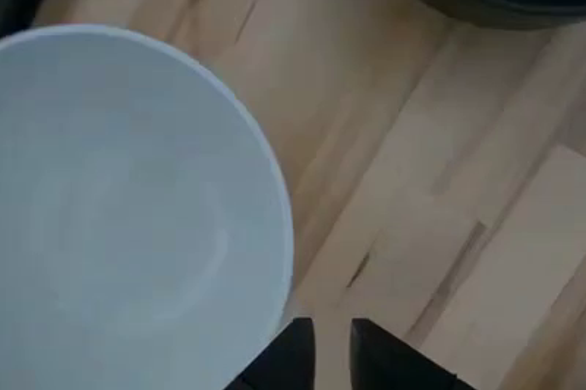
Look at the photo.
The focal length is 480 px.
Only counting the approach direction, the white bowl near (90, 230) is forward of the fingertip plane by 14 cm.
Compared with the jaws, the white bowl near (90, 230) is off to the left.
